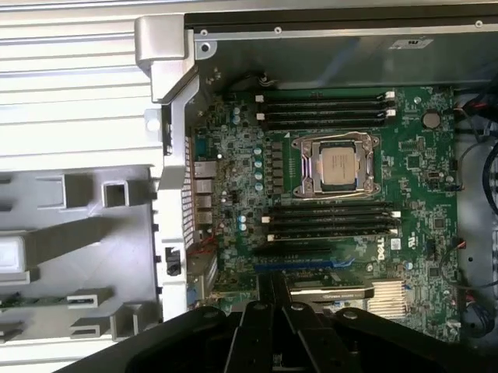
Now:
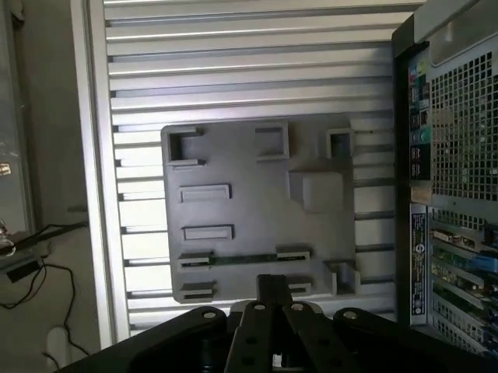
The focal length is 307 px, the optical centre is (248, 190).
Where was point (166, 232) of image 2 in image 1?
out of view
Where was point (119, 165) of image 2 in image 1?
out of view
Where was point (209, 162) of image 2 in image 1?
[14, 209]
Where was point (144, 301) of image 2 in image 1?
out of view
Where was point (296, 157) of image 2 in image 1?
[95, 203]
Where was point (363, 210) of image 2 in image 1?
hidden
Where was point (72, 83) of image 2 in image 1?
hidden
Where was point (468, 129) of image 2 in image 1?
hidden
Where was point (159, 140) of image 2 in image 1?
out of view
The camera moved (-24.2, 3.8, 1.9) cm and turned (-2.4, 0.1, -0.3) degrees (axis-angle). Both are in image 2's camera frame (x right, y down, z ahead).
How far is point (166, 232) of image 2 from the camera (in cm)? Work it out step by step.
Same point in image 1: out of view, so can't triangulate
Depth ≈ 36.2 cm
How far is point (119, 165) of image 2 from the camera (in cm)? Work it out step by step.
Same point in image 1: out of view, so can't triangulate
Depth ≈ 36.1 cm
